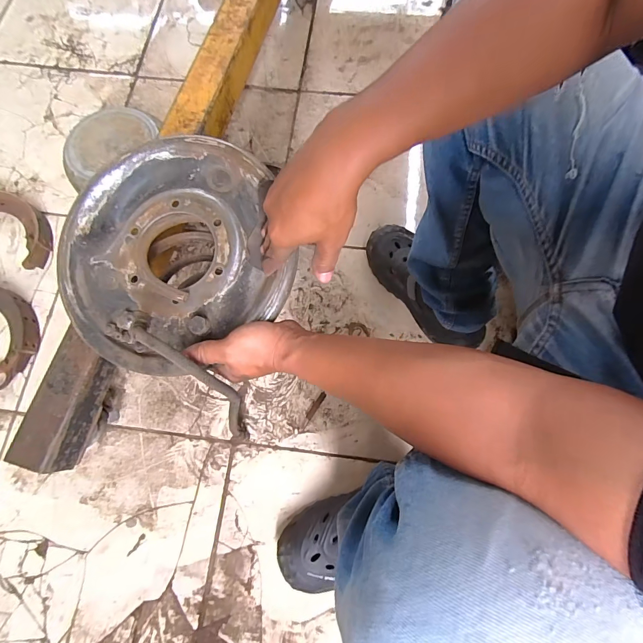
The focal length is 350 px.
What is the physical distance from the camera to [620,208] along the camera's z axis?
32.4cm

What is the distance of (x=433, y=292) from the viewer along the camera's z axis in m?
0.543

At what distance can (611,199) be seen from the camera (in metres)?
0.327

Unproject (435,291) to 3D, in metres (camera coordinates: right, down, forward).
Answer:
(0.175, -0.046, 0.542)

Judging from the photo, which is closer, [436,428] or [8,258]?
[436,428]

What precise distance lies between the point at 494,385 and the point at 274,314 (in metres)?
0.219

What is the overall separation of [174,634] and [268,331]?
1.756 ft

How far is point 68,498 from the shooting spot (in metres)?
0.591

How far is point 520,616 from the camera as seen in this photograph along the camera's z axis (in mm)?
151

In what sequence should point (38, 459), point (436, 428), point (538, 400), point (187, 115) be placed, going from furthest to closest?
point (187, 115), point (38, 459), point (436, 428), point (538, 400)

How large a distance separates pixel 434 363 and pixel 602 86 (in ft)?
1.047

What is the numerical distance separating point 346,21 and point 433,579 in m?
1.168

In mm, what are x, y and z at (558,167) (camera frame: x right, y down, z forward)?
(228, -148, 340)

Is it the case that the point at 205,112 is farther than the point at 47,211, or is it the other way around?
the point at 47,211

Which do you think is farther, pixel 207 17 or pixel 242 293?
pixel 207 17

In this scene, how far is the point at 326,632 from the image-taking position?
0.541 metres

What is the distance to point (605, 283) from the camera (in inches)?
12.56

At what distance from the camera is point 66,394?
19.01 inches

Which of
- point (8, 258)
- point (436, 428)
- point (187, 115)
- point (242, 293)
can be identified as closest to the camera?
point (436, 428)

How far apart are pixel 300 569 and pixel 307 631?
0.117 metres

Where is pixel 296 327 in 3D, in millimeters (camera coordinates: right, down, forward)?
(-26, 7, 368)

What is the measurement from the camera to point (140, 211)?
1.346 feet

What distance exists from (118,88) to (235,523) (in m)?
0.976
